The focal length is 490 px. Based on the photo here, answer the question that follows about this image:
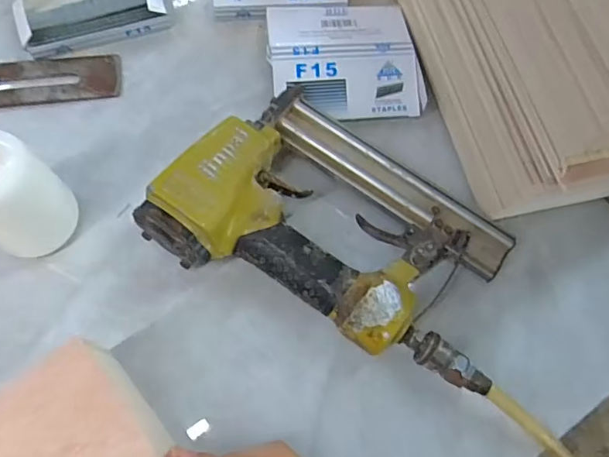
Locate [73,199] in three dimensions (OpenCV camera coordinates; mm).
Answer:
(-177, -22, 369)

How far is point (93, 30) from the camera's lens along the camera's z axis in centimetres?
43.2

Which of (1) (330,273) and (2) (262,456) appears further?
(1) (330,273)

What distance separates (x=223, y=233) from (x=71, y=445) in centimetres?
14.9

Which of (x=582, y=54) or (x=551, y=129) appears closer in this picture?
(x=582, y=54)

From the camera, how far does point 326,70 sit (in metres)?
0.41

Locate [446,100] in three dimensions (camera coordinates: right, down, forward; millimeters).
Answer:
(116, -105, 407)

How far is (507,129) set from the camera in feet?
1.12

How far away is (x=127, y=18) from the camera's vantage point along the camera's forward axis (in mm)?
439

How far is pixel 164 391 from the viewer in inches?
13.17

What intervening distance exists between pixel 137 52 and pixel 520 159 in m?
0.33

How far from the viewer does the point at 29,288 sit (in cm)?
35.2

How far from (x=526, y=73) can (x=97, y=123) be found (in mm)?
327

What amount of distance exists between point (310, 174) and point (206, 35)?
0.556 ft

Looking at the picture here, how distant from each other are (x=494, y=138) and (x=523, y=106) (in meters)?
0.04

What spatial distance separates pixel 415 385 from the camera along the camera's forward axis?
352mm

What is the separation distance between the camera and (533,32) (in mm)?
303

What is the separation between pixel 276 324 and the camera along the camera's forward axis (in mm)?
358

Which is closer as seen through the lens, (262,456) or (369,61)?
(262,456)

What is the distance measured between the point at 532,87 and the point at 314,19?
20.3cm

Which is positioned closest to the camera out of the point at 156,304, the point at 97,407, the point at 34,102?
the point at 97,407

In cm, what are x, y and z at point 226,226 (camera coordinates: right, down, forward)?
(-5.2, -0.1, 32.5)

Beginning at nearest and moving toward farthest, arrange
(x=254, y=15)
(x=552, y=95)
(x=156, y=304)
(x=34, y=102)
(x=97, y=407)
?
1. (x=97, y=407)
2. (x=552, y=95)
3. (x=156, y=304)
4. (x=34, y=102)
5. (x=254, y=15)
